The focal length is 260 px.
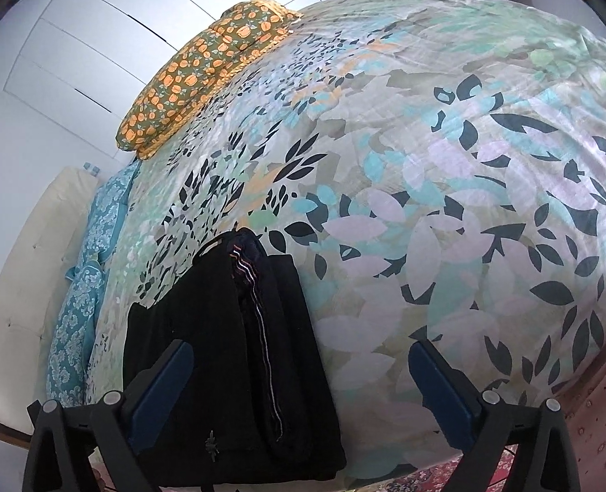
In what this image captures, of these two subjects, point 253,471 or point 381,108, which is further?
point 381,108

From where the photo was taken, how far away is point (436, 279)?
14.5 cm

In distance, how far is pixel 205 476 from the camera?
0.404ft

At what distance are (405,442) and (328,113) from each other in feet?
1.211

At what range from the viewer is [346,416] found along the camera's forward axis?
0.136 metres

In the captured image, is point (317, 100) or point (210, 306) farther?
point (317, 100)

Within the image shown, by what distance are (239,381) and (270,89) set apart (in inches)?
23.03

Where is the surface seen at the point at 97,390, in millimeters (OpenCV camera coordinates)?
(-578, 390, 469)

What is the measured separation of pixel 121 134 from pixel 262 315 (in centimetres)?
121.4

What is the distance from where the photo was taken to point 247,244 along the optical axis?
0.618 feet

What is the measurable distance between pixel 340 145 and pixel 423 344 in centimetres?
23.5

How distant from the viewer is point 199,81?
841 millimetres

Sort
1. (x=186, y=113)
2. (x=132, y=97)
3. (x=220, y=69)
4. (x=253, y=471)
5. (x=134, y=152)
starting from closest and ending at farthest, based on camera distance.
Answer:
(x=253, y=471)
(x=220, y=69)
(x=186, y=113)
(x=132, y=97)
(x=134, y=152)

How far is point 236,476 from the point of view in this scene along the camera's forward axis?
0.111m

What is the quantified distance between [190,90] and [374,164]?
1004 millimetres

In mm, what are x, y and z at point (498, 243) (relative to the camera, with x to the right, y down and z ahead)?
(122, -5, 128)

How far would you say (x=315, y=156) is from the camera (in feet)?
0.960

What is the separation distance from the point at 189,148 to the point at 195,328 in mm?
708

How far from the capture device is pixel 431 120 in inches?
8.22

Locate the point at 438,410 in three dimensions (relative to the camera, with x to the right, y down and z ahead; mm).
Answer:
(50, 58, 70)

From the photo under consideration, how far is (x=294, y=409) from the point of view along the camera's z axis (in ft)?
0.423

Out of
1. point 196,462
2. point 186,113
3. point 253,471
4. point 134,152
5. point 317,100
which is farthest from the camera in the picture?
point 134,152

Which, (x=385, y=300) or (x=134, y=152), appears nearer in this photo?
(x=385, y=300)
